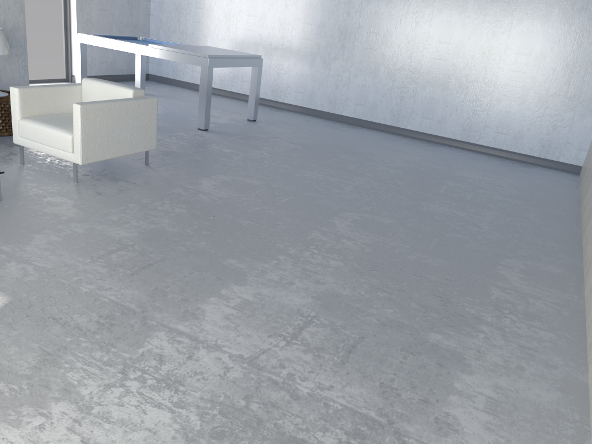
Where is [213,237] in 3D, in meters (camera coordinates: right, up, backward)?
(-0.52, -0.10, -3.24)

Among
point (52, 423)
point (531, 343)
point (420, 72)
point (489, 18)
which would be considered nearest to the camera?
point (52, 423)

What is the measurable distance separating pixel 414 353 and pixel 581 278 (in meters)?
1.74

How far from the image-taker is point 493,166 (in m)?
6.24

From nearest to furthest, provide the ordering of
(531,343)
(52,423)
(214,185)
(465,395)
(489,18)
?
(52,423) → (465,395) → (531,343) → (214,185) → (489,18)

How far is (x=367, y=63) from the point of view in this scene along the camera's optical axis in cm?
729

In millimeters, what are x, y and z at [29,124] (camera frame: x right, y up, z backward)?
(-1997, 731, -3846)

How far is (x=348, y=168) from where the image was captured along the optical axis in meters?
5.26

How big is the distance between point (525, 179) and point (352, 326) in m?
4.21

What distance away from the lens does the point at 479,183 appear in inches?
212

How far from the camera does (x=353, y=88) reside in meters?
7.49

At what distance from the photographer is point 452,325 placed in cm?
262

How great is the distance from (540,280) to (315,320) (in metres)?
1.68

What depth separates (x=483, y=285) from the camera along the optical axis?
122 inches

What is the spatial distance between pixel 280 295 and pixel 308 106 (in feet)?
18.6

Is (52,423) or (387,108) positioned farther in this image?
(387,108)

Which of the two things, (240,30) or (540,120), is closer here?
(540,120)

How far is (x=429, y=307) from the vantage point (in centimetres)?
276

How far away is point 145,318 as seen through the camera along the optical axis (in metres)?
2.32

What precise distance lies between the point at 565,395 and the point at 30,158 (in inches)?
162

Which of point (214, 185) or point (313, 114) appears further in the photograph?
point (313, 114)

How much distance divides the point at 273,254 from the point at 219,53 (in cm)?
374

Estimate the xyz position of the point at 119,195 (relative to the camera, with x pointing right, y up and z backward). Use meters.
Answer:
(-1.28, 0.19, -3.71)
